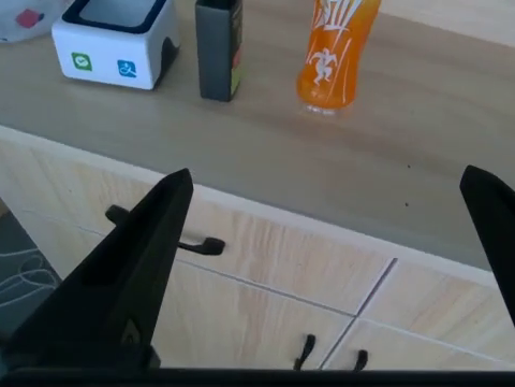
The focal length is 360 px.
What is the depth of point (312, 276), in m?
0.381
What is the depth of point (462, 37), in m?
0.586
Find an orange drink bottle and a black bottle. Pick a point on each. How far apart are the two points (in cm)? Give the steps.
Orange drink bottle: at (343, 16), depth ≈ 31.3 cm
Black bottle: at (210, 23), depth ≈ 32.8 cm
Gap in the image plane ≈ 12.2 cm
Depth gap = 32.8 - 31.3 = 1.5 cm
Total distance = √(gap in the image plane² + depth gap²) = √(12.2² + 1.5²) = 12.3 cm
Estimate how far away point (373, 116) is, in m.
0.424
